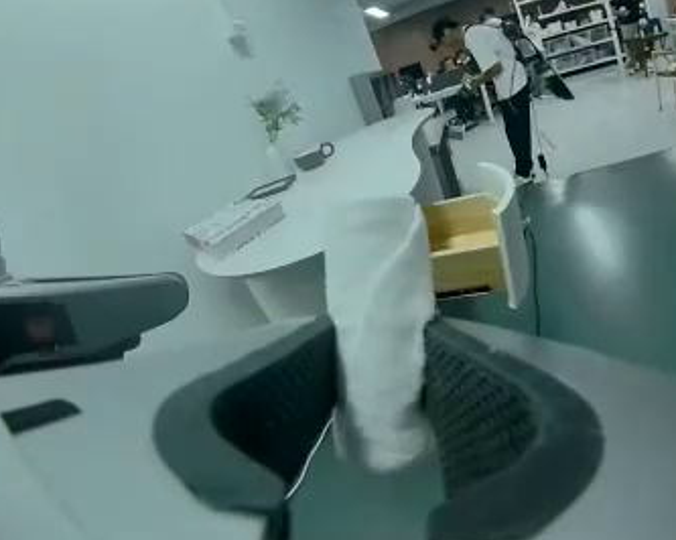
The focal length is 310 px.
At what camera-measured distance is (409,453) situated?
118 mm

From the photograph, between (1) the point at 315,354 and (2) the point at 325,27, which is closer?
(1) the point at 315,354

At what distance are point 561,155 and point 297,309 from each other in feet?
8.87

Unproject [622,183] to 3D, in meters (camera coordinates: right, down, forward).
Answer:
(1.539, -0.360, 1.215)

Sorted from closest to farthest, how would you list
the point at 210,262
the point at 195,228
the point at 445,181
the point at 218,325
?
1. the point at 210,262
2. the point at 195,228
3. the point at 218,325
4. the point at 445,181

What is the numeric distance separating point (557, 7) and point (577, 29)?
531 millimetres

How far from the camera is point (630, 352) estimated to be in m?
0.69

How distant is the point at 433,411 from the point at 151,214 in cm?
78.7

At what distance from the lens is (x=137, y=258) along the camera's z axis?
67.5 centimetres

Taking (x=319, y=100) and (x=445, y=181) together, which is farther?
(x=445, y=181)

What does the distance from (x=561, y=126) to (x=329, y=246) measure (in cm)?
363.9

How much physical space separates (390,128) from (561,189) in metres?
1.17

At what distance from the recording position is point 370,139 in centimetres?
104.9

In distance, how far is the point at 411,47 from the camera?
3.92 m

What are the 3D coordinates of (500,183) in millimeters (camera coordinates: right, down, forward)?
(332, -162, 555)

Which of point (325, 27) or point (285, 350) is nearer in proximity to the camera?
point (285, 350)

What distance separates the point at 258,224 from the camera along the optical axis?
611 millimetres

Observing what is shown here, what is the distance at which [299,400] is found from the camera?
0.10 metres

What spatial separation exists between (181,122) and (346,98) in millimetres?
1236

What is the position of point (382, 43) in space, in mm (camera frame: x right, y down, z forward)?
(668, -3638, 4023)

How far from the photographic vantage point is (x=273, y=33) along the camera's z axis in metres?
1.09

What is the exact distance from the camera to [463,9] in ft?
11.32

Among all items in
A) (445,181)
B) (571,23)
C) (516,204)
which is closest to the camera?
(516,204)
